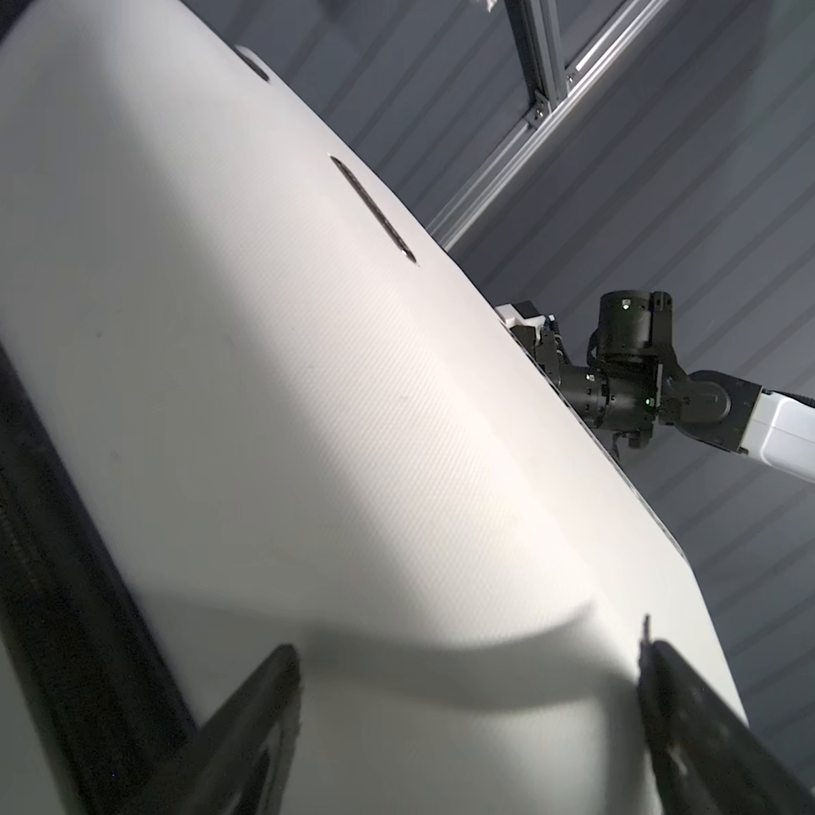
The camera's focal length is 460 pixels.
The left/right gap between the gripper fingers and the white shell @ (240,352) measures 0.05 m to the left.
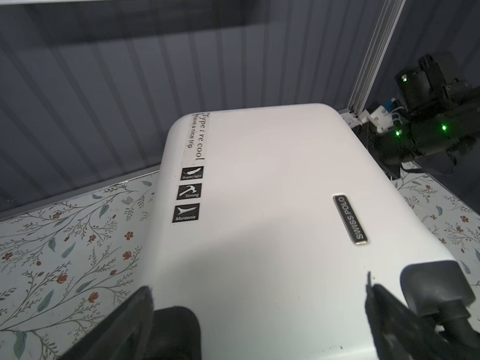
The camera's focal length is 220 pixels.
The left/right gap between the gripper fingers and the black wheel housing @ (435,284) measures 0.16 m to the right.
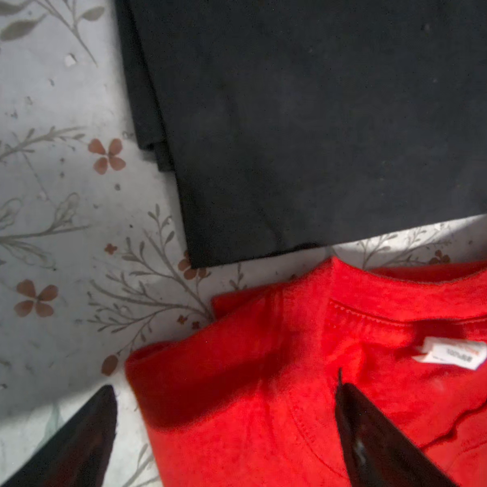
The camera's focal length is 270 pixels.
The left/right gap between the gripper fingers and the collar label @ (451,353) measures 0.10 m to the right.
